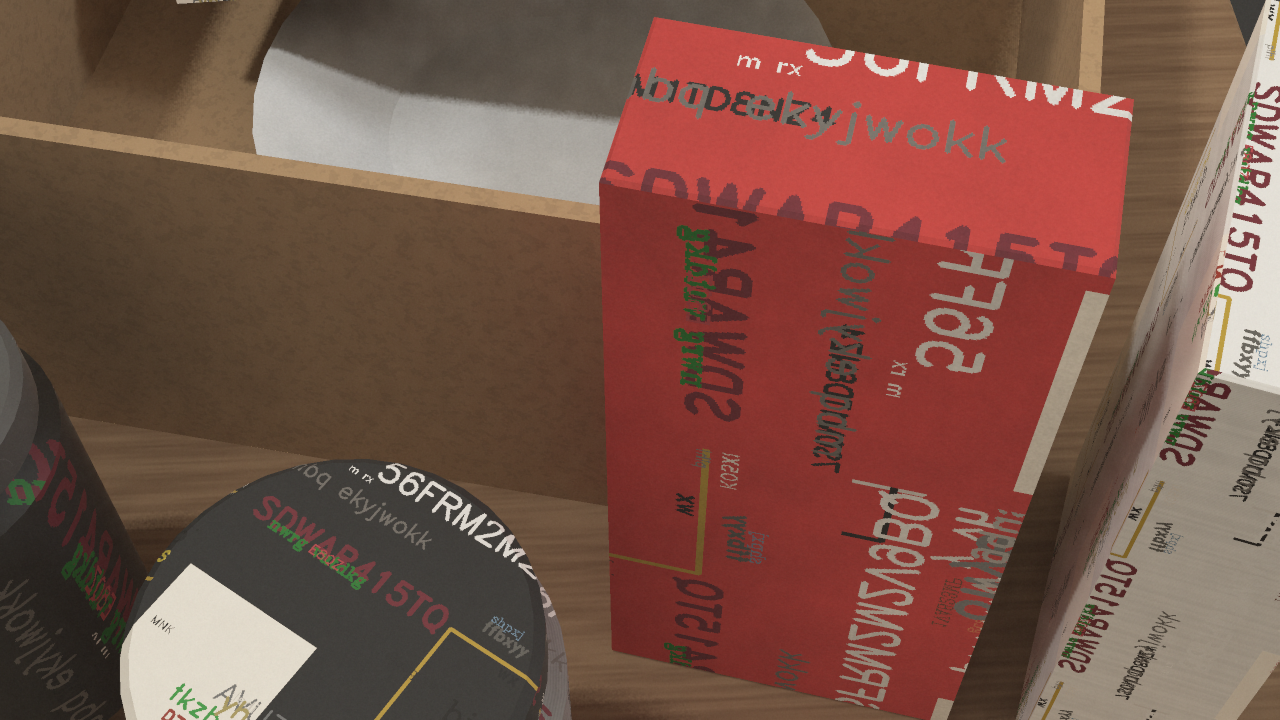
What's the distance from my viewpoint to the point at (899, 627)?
The camera is 38.5 cm from the point at (899, 627).
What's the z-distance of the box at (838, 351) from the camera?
Maybe 30.5 cm.
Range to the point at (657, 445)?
It's roughly 34.6 cm from the lens.
